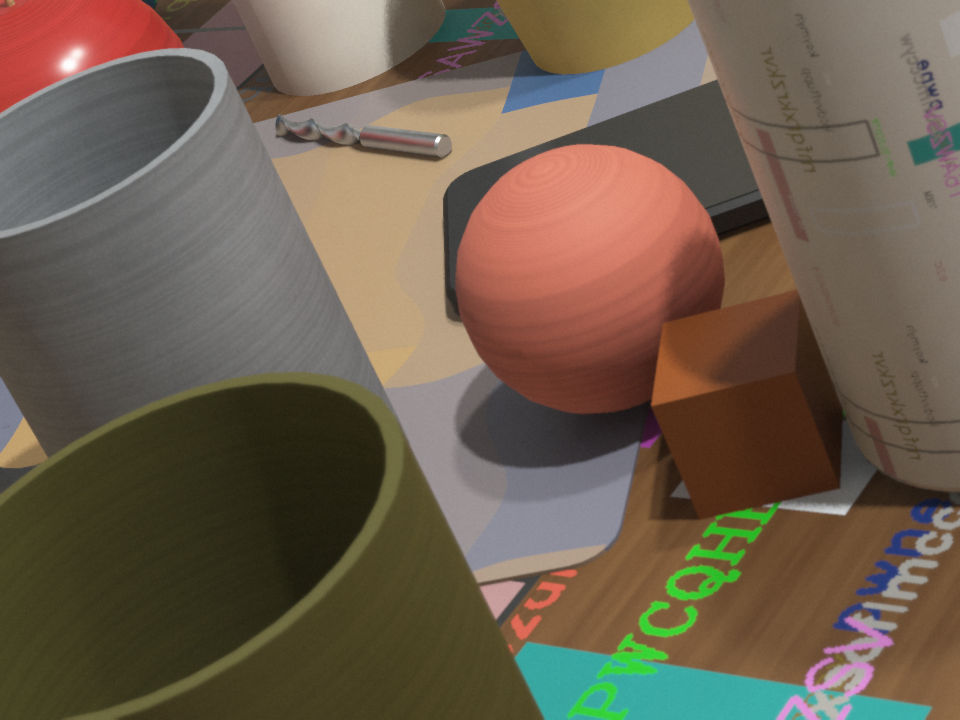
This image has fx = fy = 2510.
Of the ball at (584, 275) and the surface at (178, 531), the one nearer the lens is the surface at (178, 531).
The block at (748, 406) is at a depth of 50.2 centimetres.
The distance between the lens and the surface at (162, 260) is 51.7 centimetres.
Behind the surface at (931, 33), at a greater camera distance, sits the surface at (570, 580), by 8.6 centimetres.
The estimated depth of the surface at (146, 68) from the camera is 56.5 centimetres.
The surface at (851, 194) has a depth from the camera of 45.4 centimetres.
The depth of the surface at (787, 486) is 51.2 centimetres.
